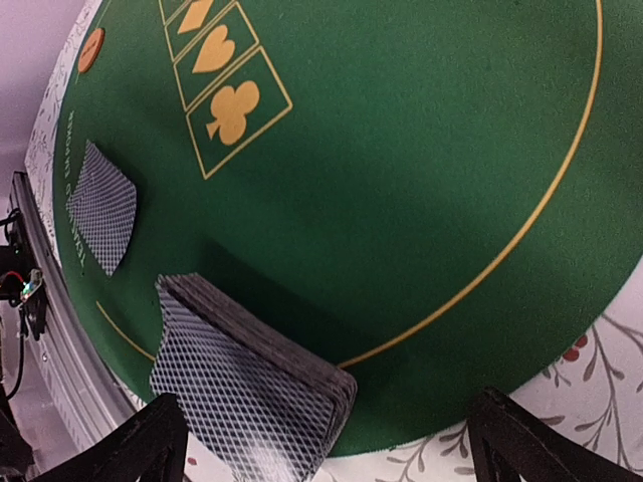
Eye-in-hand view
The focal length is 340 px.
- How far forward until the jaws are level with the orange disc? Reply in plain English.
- It's 0.243 m.
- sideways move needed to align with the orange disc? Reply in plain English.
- About 0.228 m left.
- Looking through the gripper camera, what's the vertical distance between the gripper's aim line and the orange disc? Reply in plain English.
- A correction of 0.152 m up.
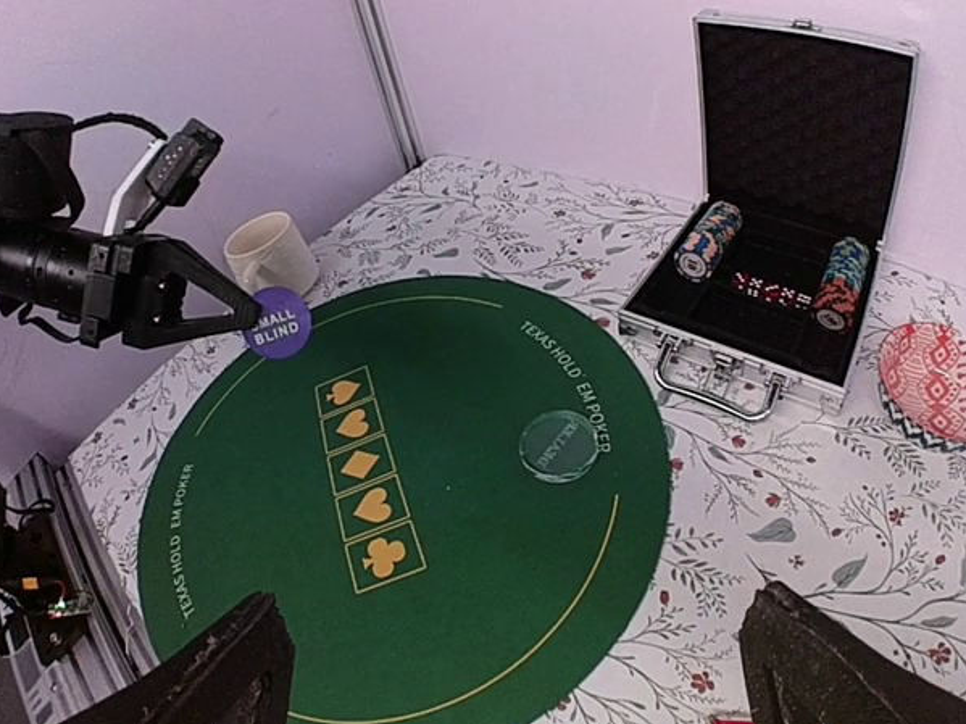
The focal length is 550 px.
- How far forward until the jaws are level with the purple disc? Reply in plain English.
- It's 0.239 m.
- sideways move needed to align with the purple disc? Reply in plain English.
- About 0.147 m left.
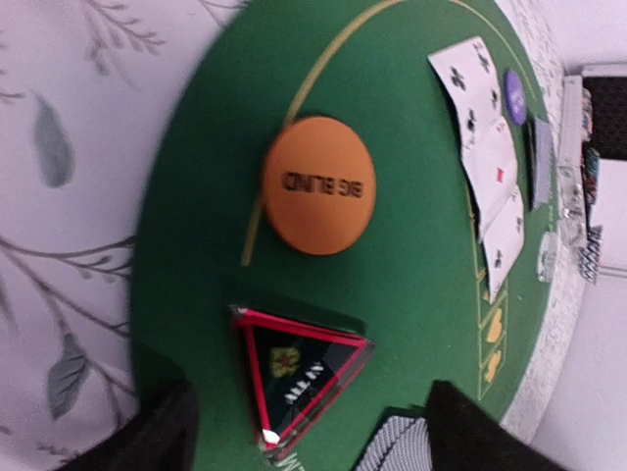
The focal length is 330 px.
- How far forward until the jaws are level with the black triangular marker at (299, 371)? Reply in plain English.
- It's 0.019 m.
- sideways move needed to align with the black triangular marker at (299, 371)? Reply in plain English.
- About 0.005 m left.
